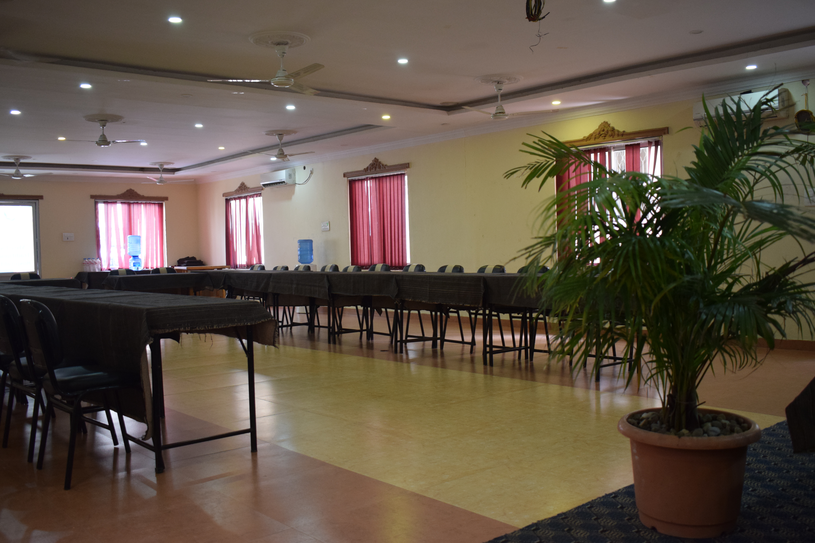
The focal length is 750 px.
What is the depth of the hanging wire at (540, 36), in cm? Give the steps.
Edge pixels: (546, 16), (533, 52)
True size ≈ 21.4 cm
Apparent size = √((546 − 533)² + (52 − 16)²) = 38 px
Distance = focal length × true size ÷ apparent size = 750 × 21.4 ÷ 38 = 422.4 cm
